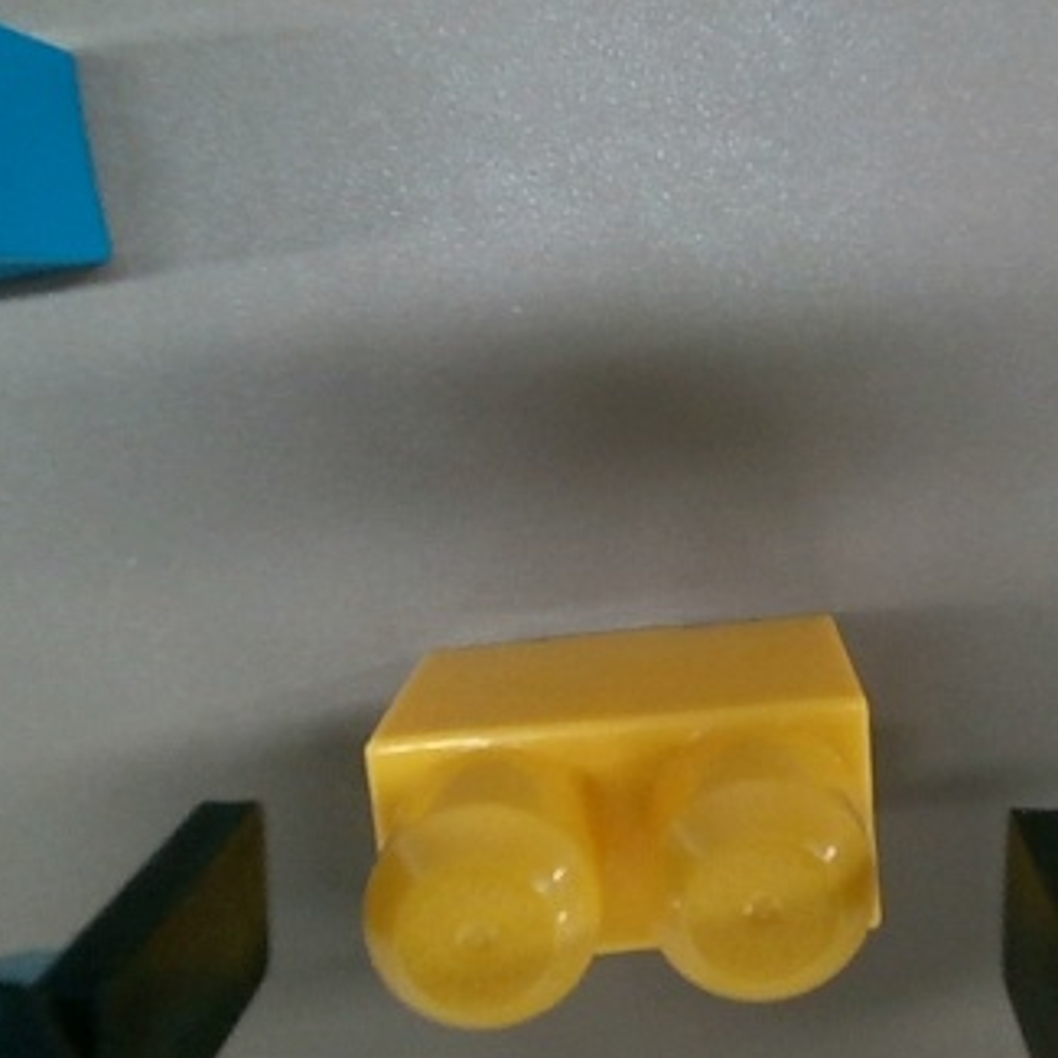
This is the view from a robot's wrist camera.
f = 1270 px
Check whether the width of the yellow block is under 2 cm. no
What's the camera's distance to the yellow block in cm? Leave out the unit. 15.5
